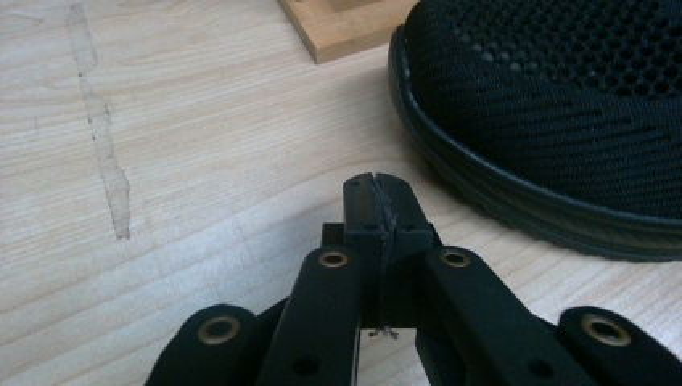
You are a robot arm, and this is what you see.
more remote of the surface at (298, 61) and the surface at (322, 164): surface at (298, 61)
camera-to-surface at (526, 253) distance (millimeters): 131
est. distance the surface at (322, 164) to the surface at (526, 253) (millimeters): 86
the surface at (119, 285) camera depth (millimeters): 121
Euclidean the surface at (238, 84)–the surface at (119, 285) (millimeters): 100
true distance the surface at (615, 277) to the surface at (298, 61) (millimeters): 163
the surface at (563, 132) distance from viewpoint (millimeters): 111
